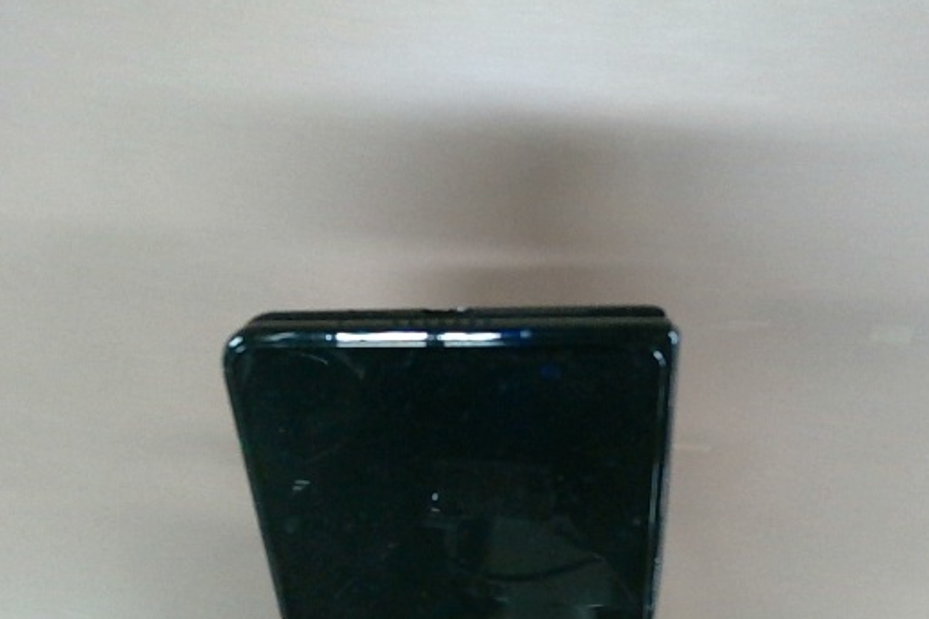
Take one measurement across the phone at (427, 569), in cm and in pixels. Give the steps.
Physical size ≈ 7.2 cm
Edges: (272, 569), (658, 569)
Apparent size = 658 - 272 = 386 px
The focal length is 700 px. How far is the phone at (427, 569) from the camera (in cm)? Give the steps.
Depth = focal length * physical size / apparent size = 700 * 7.2 / 386 = 13.1 cm
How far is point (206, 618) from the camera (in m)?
0.267
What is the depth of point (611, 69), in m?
0.183
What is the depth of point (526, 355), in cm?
11.0
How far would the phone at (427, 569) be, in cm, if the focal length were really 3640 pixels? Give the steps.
Depth = focal length * physical size / apparent size = 3640 * 7.2 / 386 = 67.9 cm
